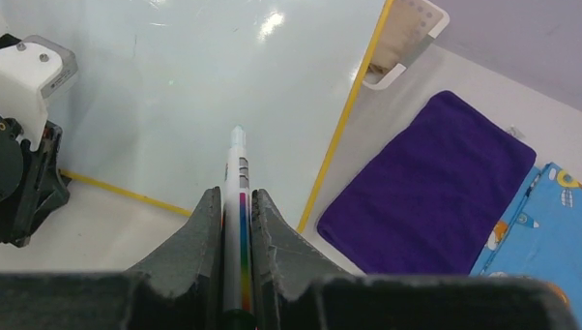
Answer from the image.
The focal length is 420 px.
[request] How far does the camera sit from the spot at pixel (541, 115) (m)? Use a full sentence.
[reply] Along the camera's viewing axis, the spot at pixel (541, 115) is 0.647 meters out.
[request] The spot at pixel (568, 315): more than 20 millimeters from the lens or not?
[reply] yes
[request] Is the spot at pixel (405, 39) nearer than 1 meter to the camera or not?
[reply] yes
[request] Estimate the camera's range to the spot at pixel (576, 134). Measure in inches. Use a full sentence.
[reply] The spot at pixel (576, 134) appears at a camera distance of 25.3 inches.
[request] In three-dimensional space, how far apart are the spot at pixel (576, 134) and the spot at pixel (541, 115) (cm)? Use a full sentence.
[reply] The actual distance between the spot at pixel (576, 134) and the spot at pixel (541, 115) is close to 5.2 centimeters.
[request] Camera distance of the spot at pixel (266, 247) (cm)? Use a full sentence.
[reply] The distance between the lens and the spot at pixel (266, 247) is 9.3 centimeters.
